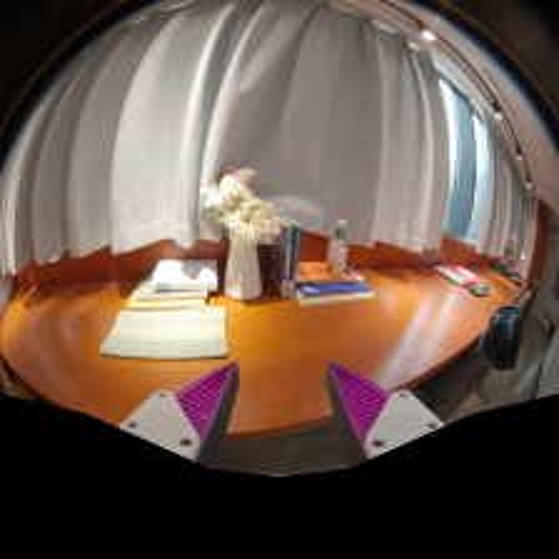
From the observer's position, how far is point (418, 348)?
0.513m

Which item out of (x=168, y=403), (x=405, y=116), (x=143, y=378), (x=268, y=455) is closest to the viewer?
(x=168, y=403)

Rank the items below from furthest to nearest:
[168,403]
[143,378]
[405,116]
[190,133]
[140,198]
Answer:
[405,116], [140,198], [190,133], [143,378], [168,403]

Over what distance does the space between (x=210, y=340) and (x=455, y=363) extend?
1132 millimetres

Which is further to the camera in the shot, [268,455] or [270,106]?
[268,455]

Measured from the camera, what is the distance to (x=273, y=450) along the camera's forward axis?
0.857 meters

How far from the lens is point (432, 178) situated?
66.8 centimetres

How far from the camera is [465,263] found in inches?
49.01

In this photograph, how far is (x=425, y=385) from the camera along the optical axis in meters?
0.744

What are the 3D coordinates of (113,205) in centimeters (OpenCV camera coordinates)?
(-49.2, -21.6, 47.4)

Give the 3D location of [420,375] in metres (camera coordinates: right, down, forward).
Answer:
(0.356, 0.245, 0.425)

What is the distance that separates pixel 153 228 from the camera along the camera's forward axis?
2.108 feet

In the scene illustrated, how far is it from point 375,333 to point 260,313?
346 millimetres

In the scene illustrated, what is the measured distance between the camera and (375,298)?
76.3cm

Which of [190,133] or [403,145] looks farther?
[403,145]

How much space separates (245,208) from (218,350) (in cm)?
37.1

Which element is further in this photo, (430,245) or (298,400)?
(430,245)

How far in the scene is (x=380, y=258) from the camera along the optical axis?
1003 millimetres

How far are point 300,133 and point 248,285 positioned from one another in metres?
0.564

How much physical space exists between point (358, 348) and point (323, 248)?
481mm

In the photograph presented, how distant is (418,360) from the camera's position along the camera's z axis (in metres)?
0.470

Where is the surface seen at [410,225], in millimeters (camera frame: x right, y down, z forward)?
(567, -230, 806)

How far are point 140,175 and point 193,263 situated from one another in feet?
1.206
